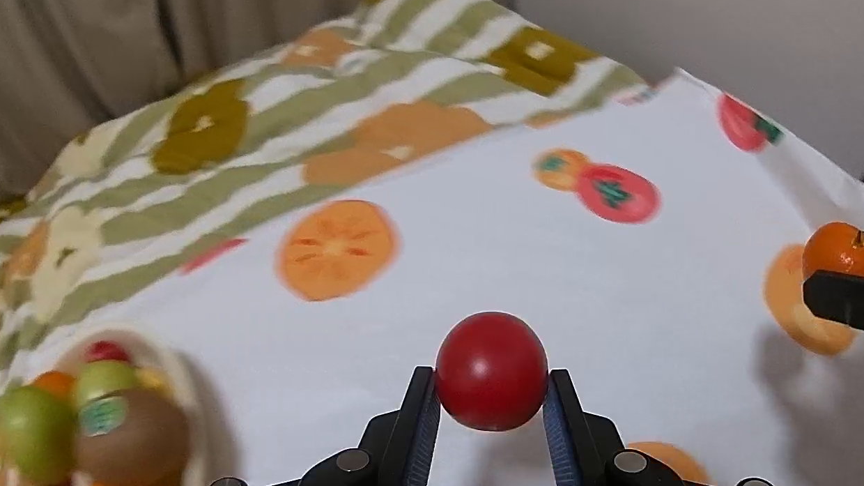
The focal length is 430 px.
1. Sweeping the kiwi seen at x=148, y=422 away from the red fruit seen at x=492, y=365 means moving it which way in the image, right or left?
left
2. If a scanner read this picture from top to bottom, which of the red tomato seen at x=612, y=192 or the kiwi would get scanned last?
the kiwi
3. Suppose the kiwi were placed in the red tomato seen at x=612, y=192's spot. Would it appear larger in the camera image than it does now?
no
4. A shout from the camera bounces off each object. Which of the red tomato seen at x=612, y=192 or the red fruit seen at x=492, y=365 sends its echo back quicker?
the red fruit
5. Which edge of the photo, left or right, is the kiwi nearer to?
left
